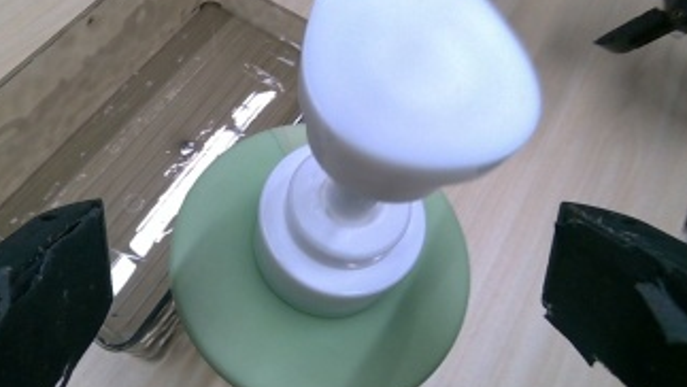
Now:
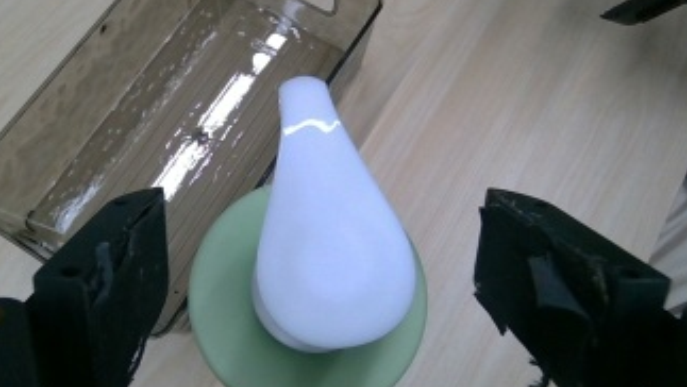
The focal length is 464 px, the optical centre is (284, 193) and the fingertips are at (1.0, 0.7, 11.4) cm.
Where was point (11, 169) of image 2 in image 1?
out of view
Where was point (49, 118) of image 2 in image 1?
[21, 109]
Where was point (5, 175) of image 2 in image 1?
out of view
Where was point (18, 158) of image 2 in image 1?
out of view
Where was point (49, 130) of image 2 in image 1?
[20, 123]
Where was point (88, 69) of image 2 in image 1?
[69, 63]
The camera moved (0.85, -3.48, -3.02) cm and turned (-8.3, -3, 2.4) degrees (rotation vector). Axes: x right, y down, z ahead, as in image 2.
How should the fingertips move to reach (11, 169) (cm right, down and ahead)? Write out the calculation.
In image 1: out of view, so can't triangulate
Depth by eye ≈ 30.2 cm
Right of the camera ≈ -18.0 cm
Down from the camera ≈ -1.6 cm
From the fingertips = (right, down, depth) - fingertips = (-18.0, -1.6, 30.2) - (1.0, 0.7, 11.4) = (-19.0, -2.3, 18.8) cm
If I closed now, would that point be between the fingertips? no
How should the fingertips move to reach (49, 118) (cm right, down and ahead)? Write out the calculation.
In image 1: (21, 109)
Lens distortion: small
Corrected for the turn = (21, 109) rotated by (8.3, 3, -2.4) degrees = (39, 52)
Disparity in y = 52 - 118 = -66 px
Pixels from centre = 52 - 193 = -141 px
Depth = (focal length · move down - pixels from centre · move ahead) / disparity = (464 · (-3.48) - (-141) · (-3.02)) / (-66) = (-1614.72 - 425.82) / (-66) = -2040.54 / (-66) = 30.9 cm
Right of the camera ≈ -15.8 cm
Down from the camera ≈ -5.1 cm
From the fingertips = (right, down, depth) - fingertips = (-15.8, -5.1, 30.9) - (1.0, 0.7, 11.4) = (-16.8, -5.8, 19.5) cm
If I closed now, would that point be between the fingertips? no
